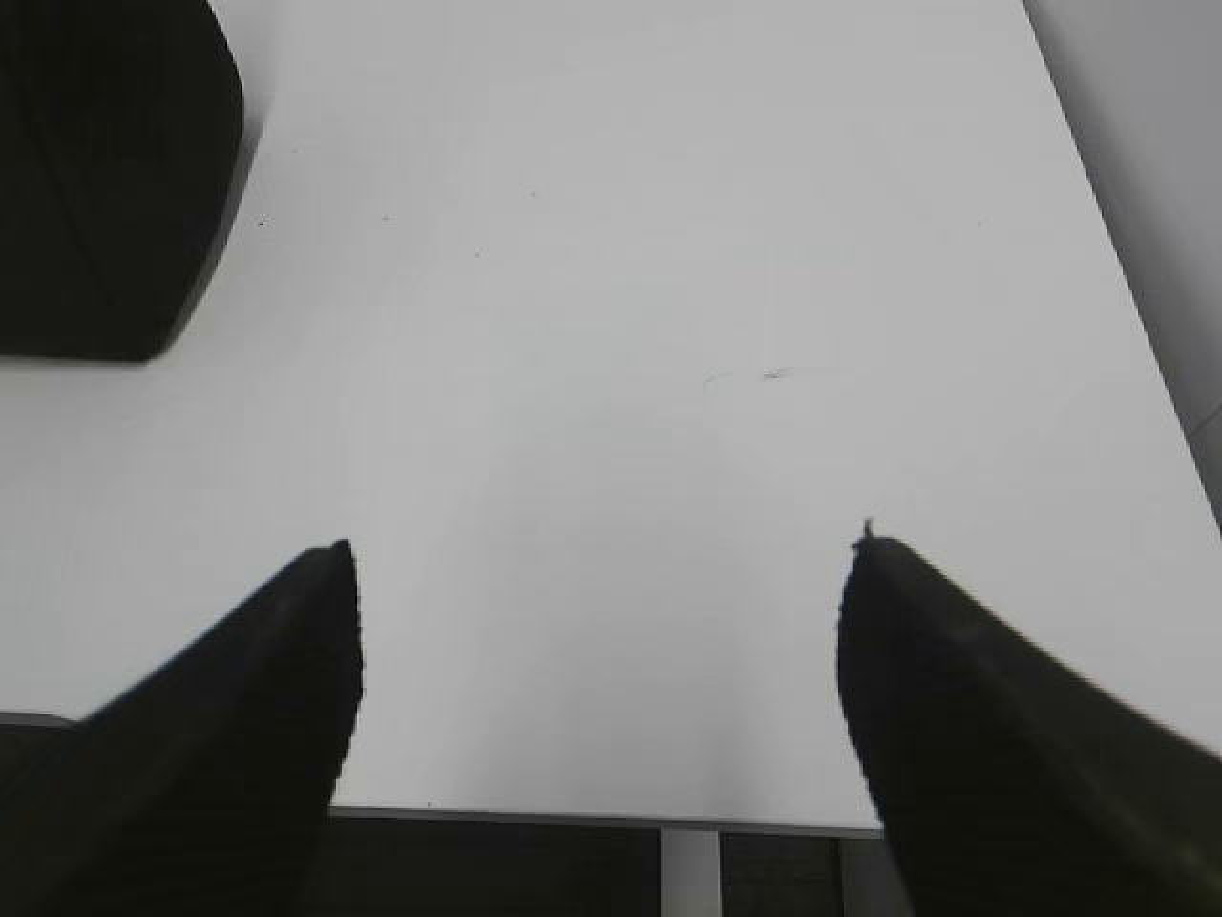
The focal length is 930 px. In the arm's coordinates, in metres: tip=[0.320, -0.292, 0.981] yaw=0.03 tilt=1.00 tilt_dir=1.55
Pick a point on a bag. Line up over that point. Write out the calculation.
Bag: at (105, 172)
Spot straight below the gripper: (549, 865)
Offset right in the image: about -0.158 m
Offset up in the image: about 0.207 m
Image right, in the arm's axes = (cos(yaw), sin(yaw)) = (cos(0.03), sin(0.03)) = (1.000, 0.030)
Image up, in the arm's axes = (-sin(yaw), cos(yaw)) = (-0.030, 1.000)
Move = offset right * image right + offset up * image up = -0.158 * (1.000, 0.030) + 0.207 * (-0.030, 1.000) = (-0.164, 0.202) m
Goal = tip + move = (0.320, -0.292) + (-0.164, 0.202) = (0.156, -0.090) m
Length of the move = sqrt((-0.164)^2 + 0.202^2) = 0.260 m
Already lined up (within 0.02 m)? 0.260 >= 0.02, so no
